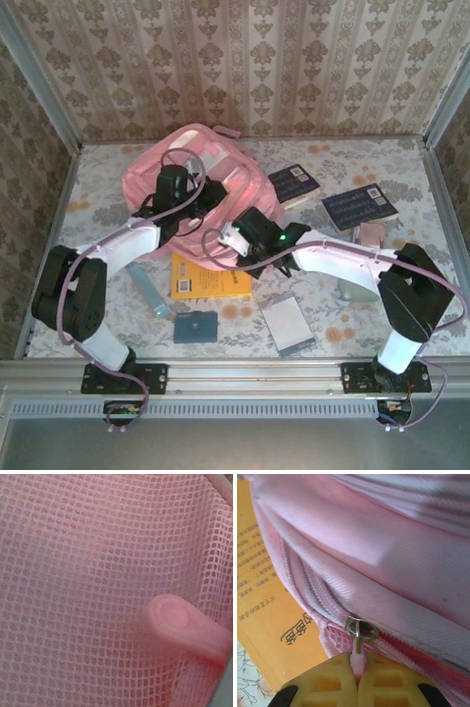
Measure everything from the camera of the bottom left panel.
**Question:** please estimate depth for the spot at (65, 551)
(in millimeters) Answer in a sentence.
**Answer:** The z-distance from the camera to the spot at (65, 551) is 137 mm.

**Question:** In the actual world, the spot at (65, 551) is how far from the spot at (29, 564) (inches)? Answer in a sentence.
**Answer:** The actual distance between the spot at (65, 551) and the spot at (29, 564) is close to 0.5 in.

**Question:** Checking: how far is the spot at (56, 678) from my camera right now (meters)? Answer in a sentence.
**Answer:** Measured from the camera, the spot at (56, 678) is 0.122 m away.

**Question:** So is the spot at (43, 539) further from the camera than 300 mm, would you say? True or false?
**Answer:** false

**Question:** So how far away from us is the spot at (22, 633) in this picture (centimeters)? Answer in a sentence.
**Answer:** The spot at (22, 633) appears at a camera distance of 12.5 cm.

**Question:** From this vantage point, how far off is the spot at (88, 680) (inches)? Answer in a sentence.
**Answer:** The spot at (88, 680) appears at a camera distance of 4.8 in.

